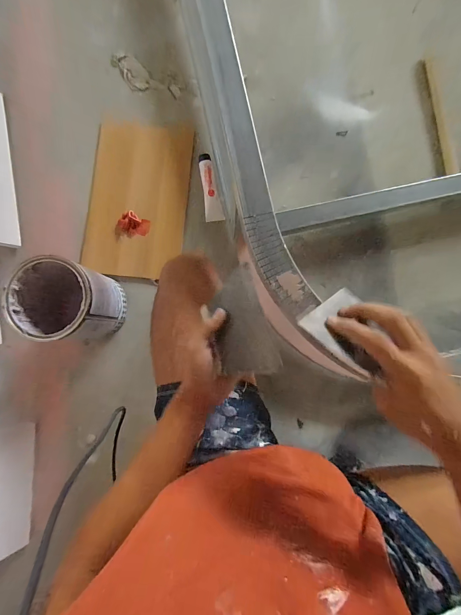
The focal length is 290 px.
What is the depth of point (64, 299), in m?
0.551
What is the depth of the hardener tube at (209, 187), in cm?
75.4
